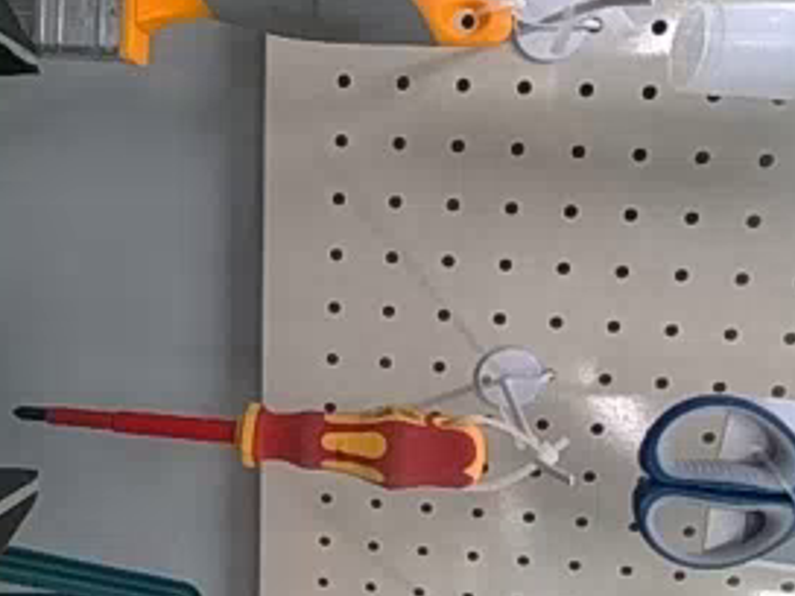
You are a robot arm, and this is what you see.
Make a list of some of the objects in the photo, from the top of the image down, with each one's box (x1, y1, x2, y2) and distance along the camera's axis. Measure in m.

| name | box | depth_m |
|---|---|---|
| white pegboard hook | [473, 348, 555, 435] | 0.333 |
| red yellow screwdriver | [15, 403, 488, 488] | 0.248 |

